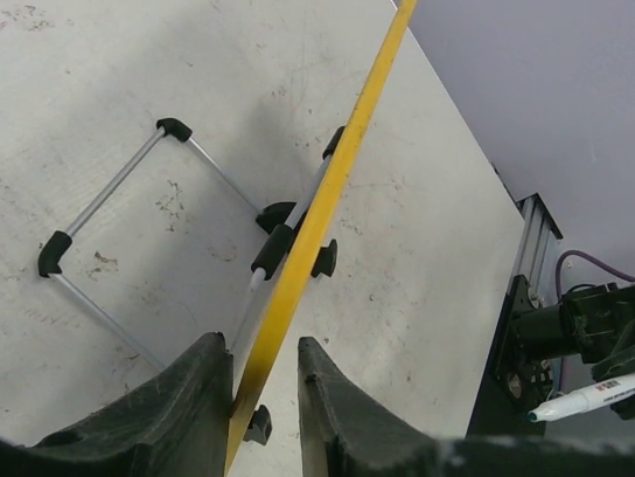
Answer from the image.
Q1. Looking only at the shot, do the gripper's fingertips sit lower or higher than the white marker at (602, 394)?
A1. In the shot, the gripper's fingertips appear higher than the white marker at (602, 394).

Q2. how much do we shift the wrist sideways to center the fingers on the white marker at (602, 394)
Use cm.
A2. That's 14.9 cm to the right.

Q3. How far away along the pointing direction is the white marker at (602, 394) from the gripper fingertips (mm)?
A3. 24 mm ahead.

